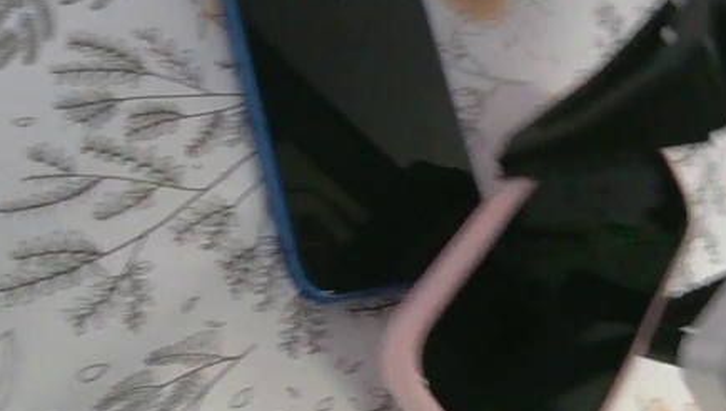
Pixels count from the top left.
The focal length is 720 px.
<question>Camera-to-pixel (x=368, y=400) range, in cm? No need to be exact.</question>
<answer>20 cm</answer>
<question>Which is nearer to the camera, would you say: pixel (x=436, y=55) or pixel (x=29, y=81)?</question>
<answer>pixel (x=29, y=81)</answer>
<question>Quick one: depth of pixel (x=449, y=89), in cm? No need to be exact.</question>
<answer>24 cm</answer>
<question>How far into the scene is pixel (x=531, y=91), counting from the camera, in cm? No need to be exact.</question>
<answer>28 cm</answer>
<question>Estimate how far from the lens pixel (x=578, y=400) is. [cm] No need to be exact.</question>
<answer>21 cm</answer>
